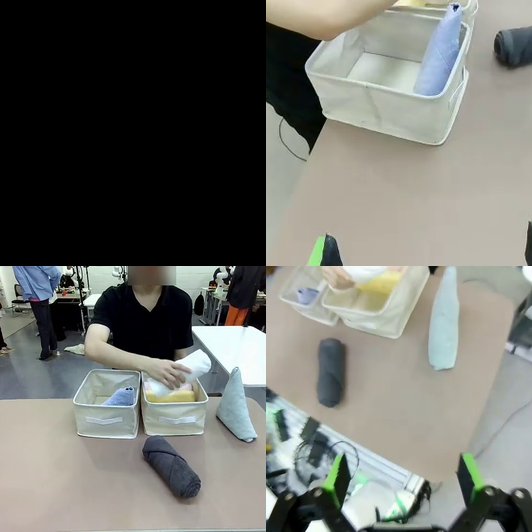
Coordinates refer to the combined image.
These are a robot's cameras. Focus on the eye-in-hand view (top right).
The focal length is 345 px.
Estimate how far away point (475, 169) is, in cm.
63.8
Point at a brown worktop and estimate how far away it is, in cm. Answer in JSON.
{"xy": [408, 192], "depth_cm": 62.7}
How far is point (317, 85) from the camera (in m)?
0.658
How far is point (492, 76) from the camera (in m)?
0.759
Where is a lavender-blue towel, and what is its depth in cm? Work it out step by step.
Pixel: (438, 51)
Opposite edges: (428, 45), (457, 55)
Apparent size = √((457 - 428)² + (55 - 45)²) = 31 px
True size ≈ 5.8 cm
Distance = focal length × true size / apparent size = 345 × 5.8 / 31 = 64.5 cm
